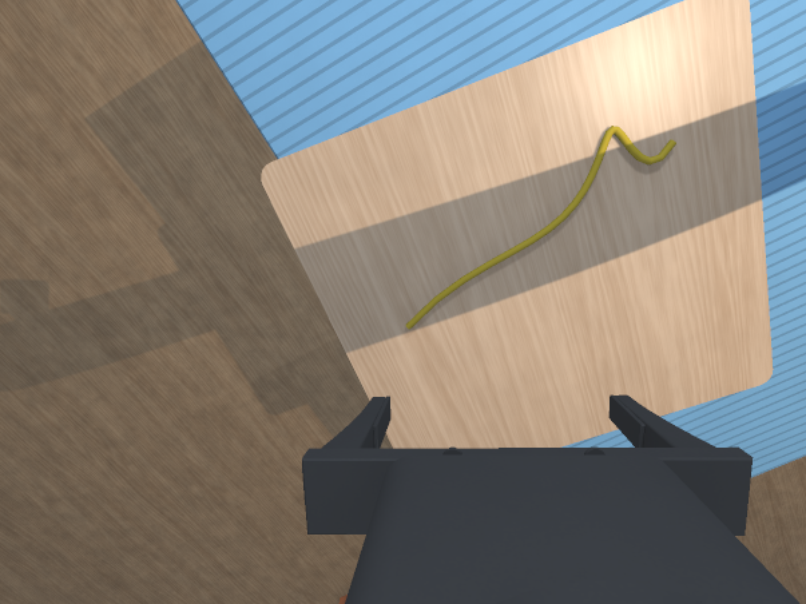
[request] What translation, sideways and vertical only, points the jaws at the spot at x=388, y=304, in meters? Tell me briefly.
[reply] 0.084 metres to the left and 0.003 metres up.
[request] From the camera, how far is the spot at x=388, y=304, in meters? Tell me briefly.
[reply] Approximately 0.418 metres.
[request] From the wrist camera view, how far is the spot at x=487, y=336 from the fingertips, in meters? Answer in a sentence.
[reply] The fingertips are 0.278 metres from the spot at x=487, y=336.
